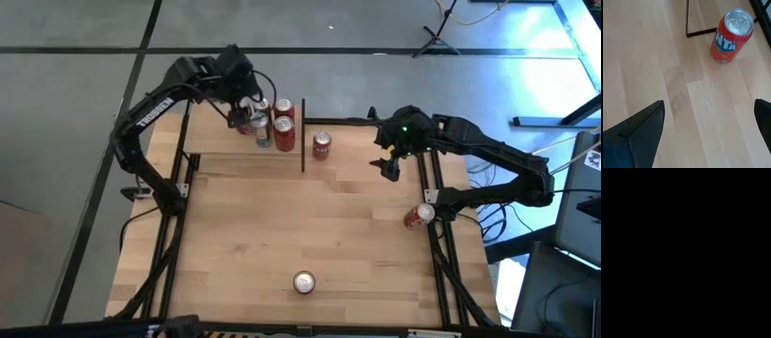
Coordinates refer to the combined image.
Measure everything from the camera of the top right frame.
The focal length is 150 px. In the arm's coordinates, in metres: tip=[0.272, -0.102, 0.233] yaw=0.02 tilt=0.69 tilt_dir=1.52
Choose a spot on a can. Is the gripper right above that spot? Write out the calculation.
Can: pixel (731, 35)
Where the gripper would land: (692, 127)
Gap right in the image ~ 0.061 m
Gap up in the image ~ 0.151 m
Image right, in the arm's axes = (cos(yaw), sin(yaw)) = (cos(0.02), sin(0.02)) = (1.000, 0.020)
Image up, in the arm's axes = (-sin(yaw), cos(yaw)) = (-0.020, 1.000)
Move = gap right * image right + gap up * image up = 0.061 * (1.000, 0.020) + 0.151 * (-0.020, 1.000) = (0.058, 0.152) m
Target = tip + move = (0.272, -0.102) + (0.058, 0.152) = (0.330, 0.050) m
Length of the move = sqrt(0.058**2 + 0.152**2) = 0.163 m
Lined up (within 0.02 m)? 0.163 >= 0.02, so no
